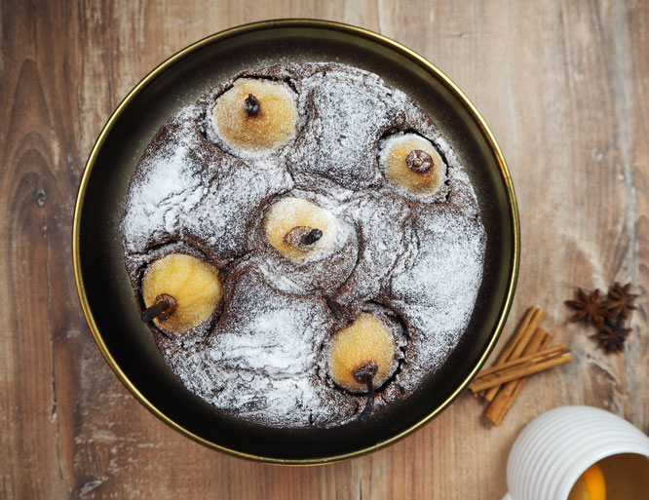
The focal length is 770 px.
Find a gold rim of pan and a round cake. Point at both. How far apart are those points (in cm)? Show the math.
Gold rim of pan: at (318, 26), depth ≈ 51.7 cm
Round cake: at (302, 245), depth ≈ 44.4 cm
Difference in the image plane ≈ 14.7 cm
Depth difference = 51.7 - 44.4 = 7.3 cm
Distance = sqrt(difference in the image plane^2 + depth difference^2) = sqrt(14.7^2 + 7.3^2) = 16.4 cm
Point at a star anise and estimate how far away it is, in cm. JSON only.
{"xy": [589, 308], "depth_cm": 58.1}
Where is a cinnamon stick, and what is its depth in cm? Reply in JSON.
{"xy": [521, 367], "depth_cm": 57.9}
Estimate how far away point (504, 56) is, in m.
0.585
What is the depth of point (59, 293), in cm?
57.7
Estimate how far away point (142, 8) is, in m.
0.576
